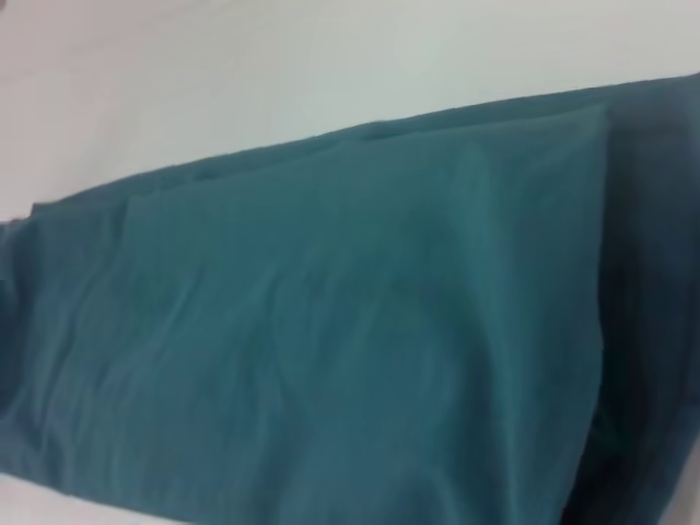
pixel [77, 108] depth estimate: 63 centimeters
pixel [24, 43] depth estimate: 81 centimeters
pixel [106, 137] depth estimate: 57 centimeters
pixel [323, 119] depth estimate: 40 centimeters
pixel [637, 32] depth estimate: 29 centimeters
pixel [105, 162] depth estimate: 55 centimeters
